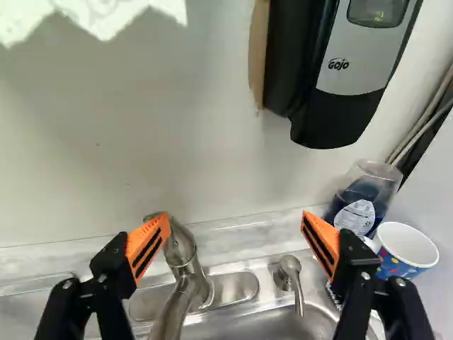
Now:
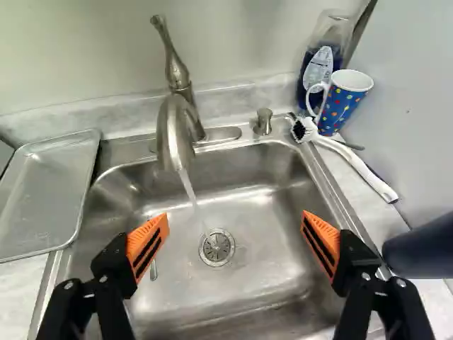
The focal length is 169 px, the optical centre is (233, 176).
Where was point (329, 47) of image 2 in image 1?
[370, 202]
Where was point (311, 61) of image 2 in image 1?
[345, 209]
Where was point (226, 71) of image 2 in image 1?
[240, 208]
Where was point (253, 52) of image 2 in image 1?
[273, 192]
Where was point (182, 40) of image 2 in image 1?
[191, 187]
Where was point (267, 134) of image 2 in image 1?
[293, 290]
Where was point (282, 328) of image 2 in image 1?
out of view
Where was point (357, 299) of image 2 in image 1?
on the gripper
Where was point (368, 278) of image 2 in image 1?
on the gripper
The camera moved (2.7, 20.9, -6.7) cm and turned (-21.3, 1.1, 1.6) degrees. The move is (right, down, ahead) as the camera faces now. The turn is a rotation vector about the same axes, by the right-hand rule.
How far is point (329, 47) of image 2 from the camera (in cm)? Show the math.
Match in image 1: (370, 202)
Lens distortion: small
Without the rotation = (370, 202) rotated by (21.3, -1.1, -1.6) degrees = (367, 135)
Shift in y = 135 - 47 = 88 px
Pixels from centre = 135 - 176 = -41 px
Depth = (focal length · move down - pixels from centre · move ahead) / shift = (169 · 20.9 - (-41) · (-6.7)) / 88 = (3532.1 - 274.7) / 88 = 3257.4 / 88 = 37.0 cm
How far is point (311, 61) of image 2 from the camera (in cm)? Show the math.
Match in image 1: (345, 209)
Lens distortion: small
Without the rotation = (345, 209) rotated by (21.3, -1.1, -1.6) degrees = (340, 142)
Shift in y = 142 - 61 = 81 px
Pixels from centre = 142 - 176 = -34 px
Depth = (focal length · move down - pixels from centre · move ahead) / shift = (169 · 20.9 - (-34) · (-6.7)) / 81 = (3532.1 - 227.8) / 81 = 3304.3 / 81 = 40.8 cm
